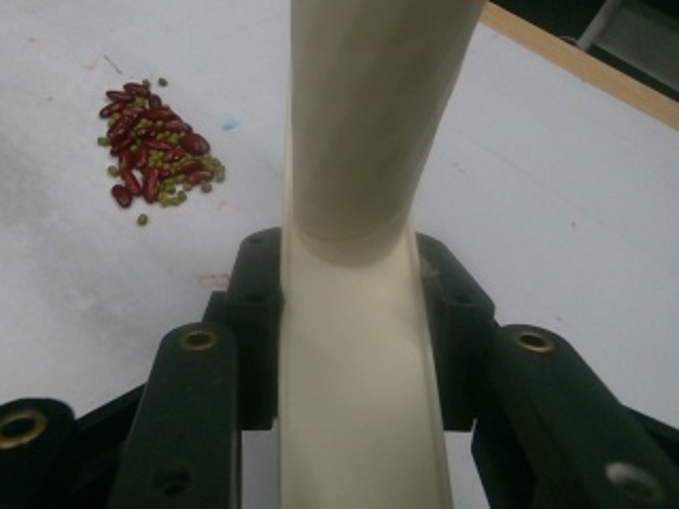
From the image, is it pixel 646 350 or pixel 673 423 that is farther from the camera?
pixel 646 350

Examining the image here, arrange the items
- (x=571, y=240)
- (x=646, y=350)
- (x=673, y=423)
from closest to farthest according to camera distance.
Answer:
(x=673, y=423)
(x=646, y=350)
(x=571, y=240)

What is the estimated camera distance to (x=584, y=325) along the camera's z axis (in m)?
0.239

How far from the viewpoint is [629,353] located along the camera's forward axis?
0.235 m

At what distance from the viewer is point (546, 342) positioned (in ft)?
0.247

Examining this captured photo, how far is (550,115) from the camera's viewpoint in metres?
0.348

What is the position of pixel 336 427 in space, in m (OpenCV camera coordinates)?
(-0.001, 0.028, 0.076)

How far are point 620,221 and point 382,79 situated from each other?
28.1 centimetres

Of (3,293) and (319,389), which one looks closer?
(319,389)

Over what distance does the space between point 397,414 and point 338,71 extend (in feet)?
0.180

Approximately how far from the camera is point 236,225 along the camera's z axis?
0.730ft

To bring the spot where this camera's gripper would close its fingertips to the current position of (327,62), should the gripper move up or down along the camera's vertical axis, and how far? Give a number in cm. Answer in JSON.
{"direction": "up", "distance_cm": 3.4}

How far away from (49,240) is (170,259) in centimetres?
5.4

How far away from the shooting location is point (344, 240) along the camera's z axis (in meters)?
0.096

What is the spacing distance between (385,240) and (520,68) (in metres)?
0.346

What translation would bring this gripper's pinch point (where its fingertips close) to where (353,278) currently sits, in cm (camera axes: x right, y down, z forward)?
(0.3, -0.2, -2.0)

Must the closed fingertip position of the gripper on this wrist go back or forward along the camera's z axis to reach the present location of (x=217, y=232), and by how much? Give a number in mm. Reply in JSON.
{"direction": "forward", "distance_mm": 105}

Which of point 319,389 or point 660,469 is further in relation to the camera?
point 319,389

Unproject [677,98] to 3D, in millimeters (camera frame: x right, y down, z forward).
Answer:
(1024, -475, 1487)

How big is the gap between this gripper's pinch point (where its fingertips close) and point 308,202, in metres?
0.028

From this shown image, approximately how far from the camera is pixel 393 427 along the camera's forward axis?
76mm

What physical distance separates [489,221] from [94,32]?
27.4 cm

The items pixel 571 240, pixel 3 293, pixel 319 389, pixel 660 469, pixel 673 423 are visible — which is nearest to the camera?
pixel 660 469

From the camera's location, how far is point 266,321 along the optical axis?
0.079 meters

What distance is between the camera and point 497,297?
0.235 m

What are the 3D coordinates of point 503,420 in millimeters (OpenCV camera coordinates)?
(24, 25, 71)

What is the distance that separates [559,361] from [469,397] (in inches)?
0.73
